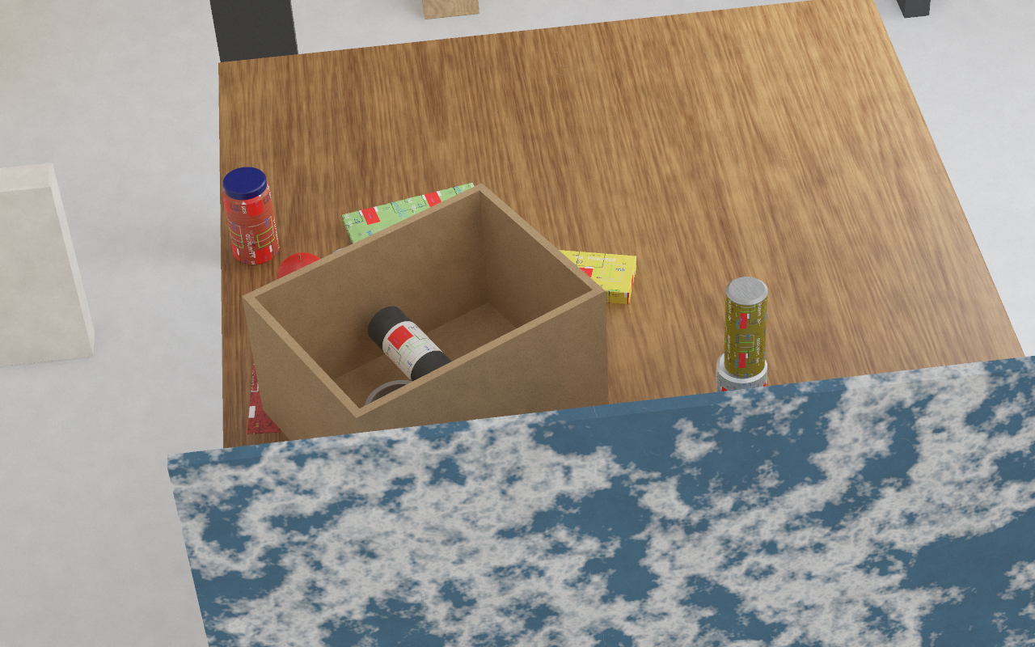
How far is the can at (745, 327) from me, looking through this camera (centimeters)?
266
Estimate the distance from the camera to the surface at (765, 330). Use centimeters.
269
Give the depth of the surface at (456, 341) relative to the camera. Use centimeters.
314
What's the distance from my viewpoint to the surface at (527, 377) (centimeters)?
289
Is the jar at (250, 216) more than 610 cm from where the picture was taken? True or false?
False
